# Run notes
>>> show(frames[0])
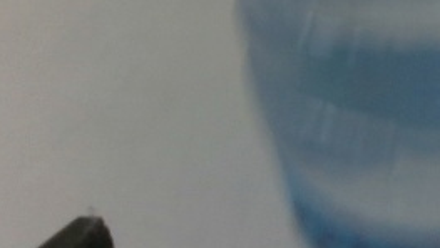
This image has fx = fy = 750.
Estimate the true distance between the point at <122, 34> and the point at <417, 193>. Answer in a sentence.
My estimate is 0.108 m.

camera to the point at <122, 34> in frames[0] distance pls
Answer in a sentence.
The camera is 0.247 m from the point at <122, 34> in frames[0].

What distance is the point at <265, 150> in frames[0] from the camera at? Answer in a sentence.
The camera is 0.214 m from the point at <265, 150> in frames[0].

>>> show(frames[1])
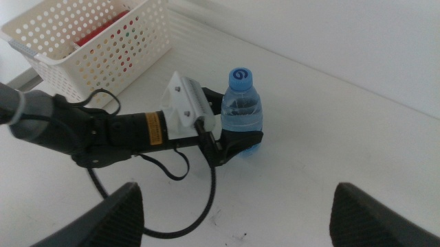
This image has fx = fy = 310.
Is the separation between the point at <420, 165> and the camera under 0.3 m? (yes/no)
No

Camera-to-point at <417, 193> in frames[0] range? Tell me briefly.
Looks like 0.198 m.

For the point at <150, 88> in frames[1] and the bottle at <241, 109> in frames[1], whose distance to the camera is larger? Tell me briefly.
The point at <150, 88> in frames[1], I'd say.

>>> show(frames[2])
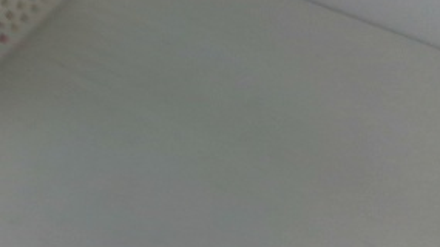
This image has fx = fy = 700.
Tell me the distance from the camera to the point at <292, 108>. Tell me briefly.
0.601 m or so.

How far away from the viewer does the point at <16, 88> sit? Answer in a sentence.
The depth is 0.621 m.

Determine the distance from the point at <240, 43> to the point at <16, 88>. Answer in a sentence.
The distance is about 0.210 m.

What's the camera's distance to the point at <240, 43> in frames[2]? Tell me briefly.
0.654 m or so.

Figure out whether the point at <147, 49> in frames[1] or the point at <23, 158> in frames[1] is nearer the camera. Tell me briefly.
The point at <23, 158> in frames[1].

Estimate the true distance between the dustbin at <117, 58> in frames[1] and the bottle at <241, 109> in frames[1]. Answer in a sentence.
It's about 0.283 m.

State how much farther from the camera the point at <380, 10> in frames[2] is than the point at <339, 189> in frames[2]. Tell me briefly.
Roughly 0.109 m.

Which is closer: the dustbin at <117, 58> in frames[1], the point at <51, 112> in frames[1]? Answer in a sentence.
That would be the point at <51, 112> in frames[1].

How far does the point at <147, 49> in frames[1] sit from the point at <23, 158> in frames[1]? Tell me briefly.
Around 0.302 m.

